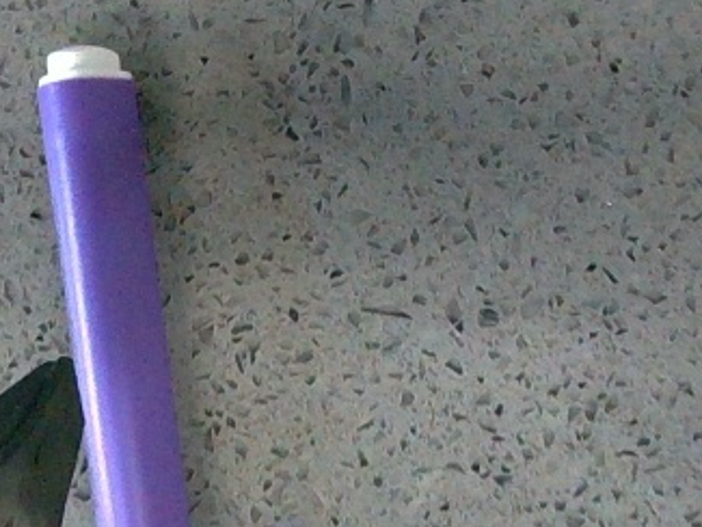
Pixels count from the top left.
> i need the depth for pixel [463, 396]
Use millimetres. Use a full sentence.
The distance from the camera to pixel [463, 396] is 149 mm.
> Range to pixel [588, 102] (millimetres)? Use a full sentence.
Pixel [588, 102] lies at roughly 146 mm from the camera.
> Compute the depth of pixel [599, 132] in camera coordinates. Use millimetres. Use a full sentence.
By my estimate, pixel [599, 132] is 146 mm from the camera.
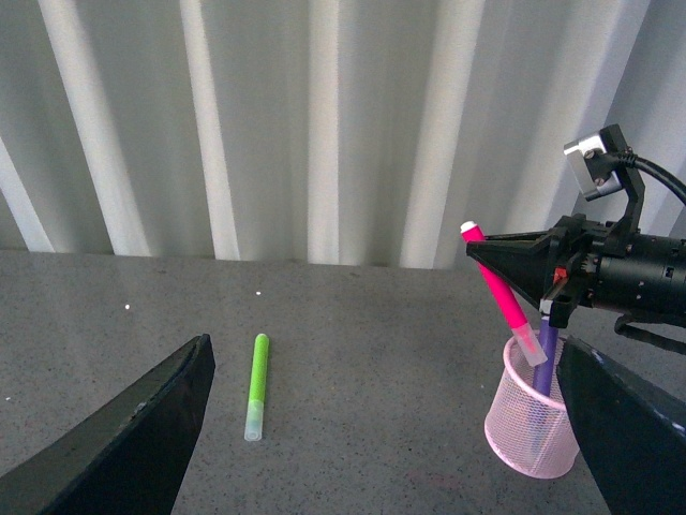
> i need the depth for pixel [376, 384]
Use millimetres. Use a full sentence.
The distance from the camera to pixel [376, 384] is 461 mm.
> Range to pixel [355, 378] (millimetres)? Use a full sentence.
Pixel [355, 378] lies at roughly 467 mm from the camera.
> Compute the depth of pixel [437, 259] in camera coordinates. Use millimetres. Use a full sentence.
By my estimate, pixel [437, 259] is 662 mm from the camera.
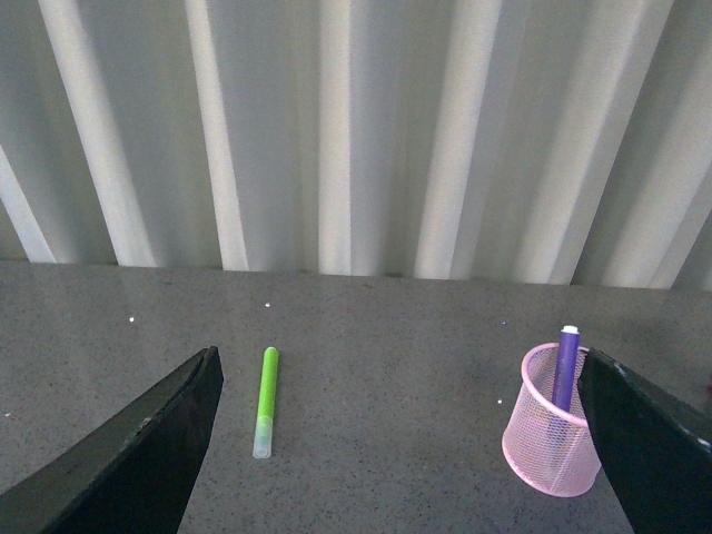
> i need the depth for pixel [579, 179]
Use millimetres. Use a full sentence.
The distance from the camera to pixel [579, 179] is 575 mm.
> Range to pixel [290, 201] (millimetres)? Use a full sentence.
Pixel [290, 201] lies at roughly 646 mm from the camera.
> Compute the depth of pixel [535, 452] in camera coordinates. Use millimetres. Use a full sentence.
By my estimate, pixel [535, 452] is 370 mm from the camera.
